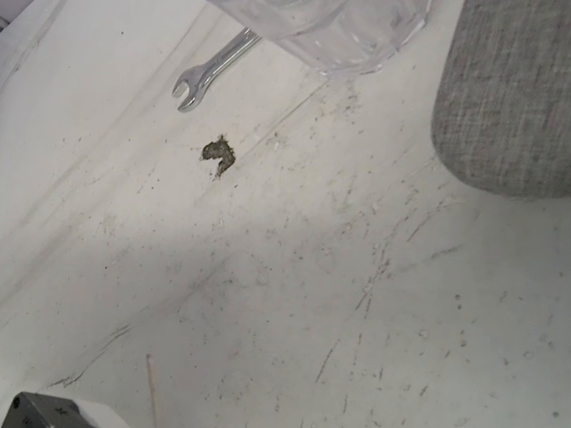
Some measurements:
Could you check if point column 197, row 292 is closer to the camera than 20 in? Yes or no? yes
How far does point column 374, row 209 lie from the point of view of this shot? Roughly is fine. 9 in
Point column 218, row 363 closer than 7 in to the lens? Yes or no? no
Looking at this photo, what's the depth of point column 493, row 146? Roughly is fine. 7 in
